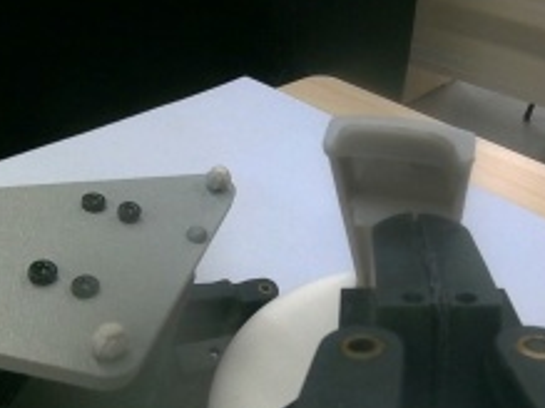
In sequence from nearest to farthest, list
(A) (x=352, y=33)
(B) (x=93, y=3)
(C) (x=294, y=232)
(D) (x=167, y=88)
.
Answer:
(C) (x=294, y=232) → (B) (x=93, y=3) → (D) (x=167, y=88) → (A) (x=352, y=33)

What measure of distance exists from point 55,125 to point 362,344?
77.8 centimetres

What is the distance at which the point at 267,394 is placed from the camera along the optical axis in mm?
121

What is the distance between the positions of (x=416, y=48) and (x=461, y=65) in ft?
0.511

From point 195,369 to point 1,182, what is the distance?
32.3 cm

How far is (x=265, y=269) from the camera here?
0.325 m

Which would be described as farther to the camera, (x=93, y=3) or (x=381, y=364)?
(x=93, y=3)

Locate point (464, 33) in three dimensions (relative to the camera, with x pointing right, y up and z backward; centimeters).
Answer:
(53.5, 47.7, -145.9)

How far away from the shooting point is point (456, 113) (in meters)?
1.953

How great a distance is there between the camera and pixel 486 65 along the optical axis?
1.452 meters

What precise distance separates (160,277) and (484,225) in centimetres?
28.6

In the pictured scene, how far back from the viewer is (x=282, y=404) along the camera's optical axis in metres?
0.119

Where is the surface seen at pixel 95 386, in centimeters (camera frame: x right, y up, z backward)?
(-2.7, -2.9, -8.9)

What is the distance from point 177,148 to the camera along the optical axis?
45.4 centimetres

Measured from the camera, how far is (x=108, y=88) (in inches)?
31.88

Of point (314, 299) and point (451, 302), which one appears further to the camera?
point (314, 299)

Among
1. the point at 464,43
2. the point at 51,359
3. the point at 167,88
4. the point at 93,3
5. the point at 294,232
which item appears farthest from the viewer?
the point at 464,43

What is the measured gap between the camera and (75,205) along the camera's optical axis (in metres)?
0.116

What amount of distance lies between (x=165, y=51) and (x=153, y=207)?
770mm

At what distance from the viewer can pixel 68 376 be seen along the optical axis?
0.089 meters

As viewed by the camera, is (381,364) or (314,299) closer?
(381,364)

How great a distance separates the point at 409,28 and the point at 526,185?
96.4 centimetres

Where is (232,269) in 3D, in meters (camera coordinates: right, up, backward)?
(-0.022, -0.039, -0.328)
